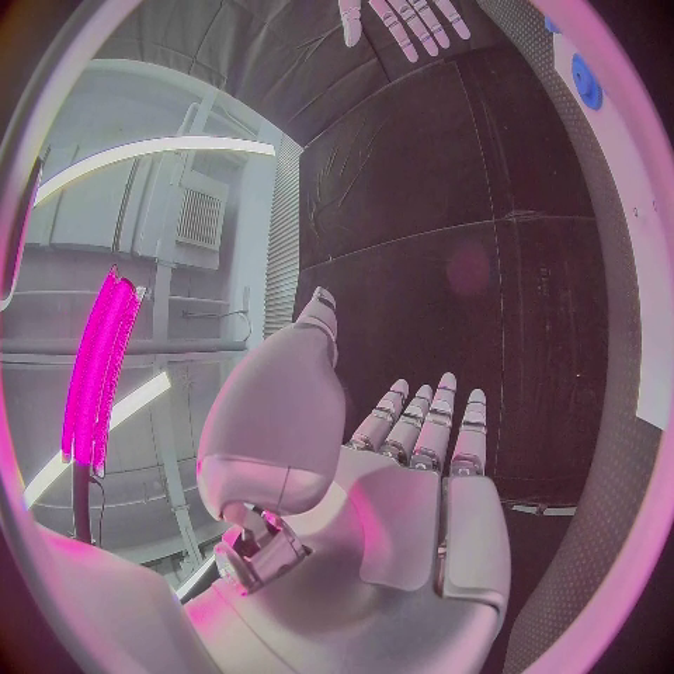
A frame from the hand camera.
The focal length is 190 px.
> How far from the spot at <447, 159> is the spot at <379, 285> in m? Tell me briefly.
roughly 0.484 m
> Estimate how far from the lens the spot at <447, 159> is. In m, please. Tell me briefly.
Around 0.517 m.
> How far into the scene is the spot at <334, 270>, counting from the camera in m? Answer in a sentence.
The depth is 0.900 m.
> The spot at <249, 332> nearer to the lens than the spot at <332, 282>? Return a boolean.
False
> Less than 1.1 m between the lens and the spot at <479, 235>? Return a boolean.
True
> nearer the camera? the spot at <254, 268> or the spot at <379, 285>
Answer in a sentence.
Pretty sure it's the spot at <379, 285>.
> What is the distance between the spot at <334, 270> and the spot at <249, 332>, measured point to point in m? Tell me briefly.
~1.016 m
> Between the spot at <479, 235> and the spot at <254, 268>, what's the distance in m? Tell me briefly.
Around 1.572 m, point to point.
